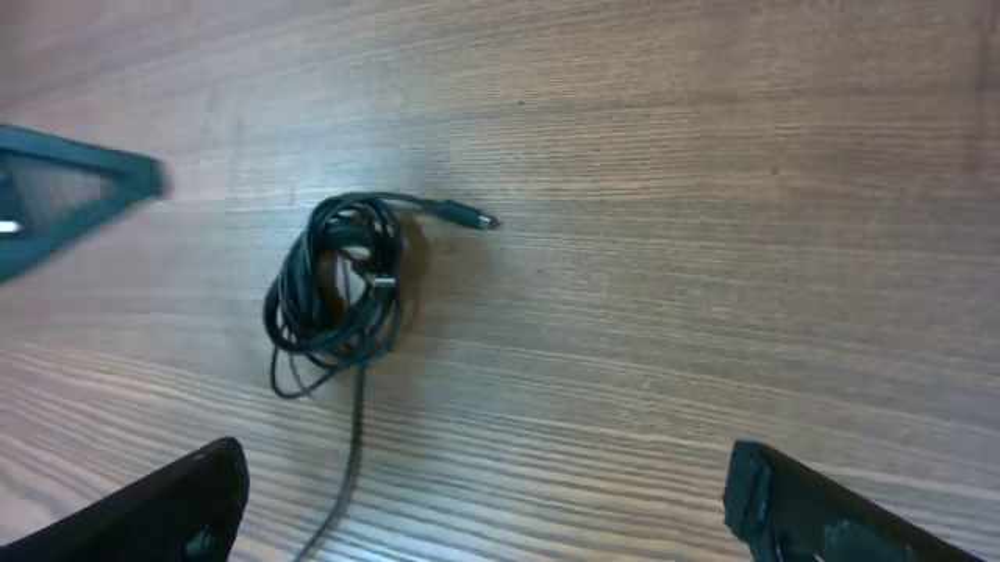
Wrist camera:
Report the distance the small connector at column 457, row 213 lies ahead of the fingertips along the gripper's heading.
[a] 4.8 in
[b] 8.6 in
b
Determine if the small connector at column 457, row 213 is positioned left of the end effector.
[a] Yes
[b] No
a
